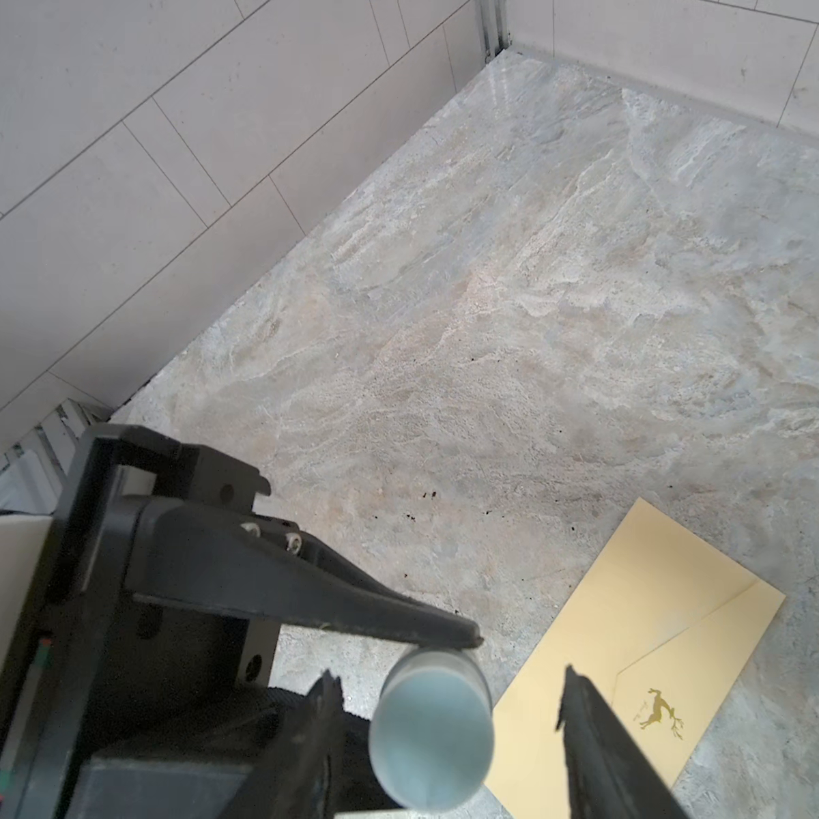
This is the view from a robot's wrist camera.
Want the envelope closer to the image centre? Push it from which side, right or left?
Right.
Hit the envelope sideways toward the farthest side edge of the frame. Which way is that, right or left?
Left.
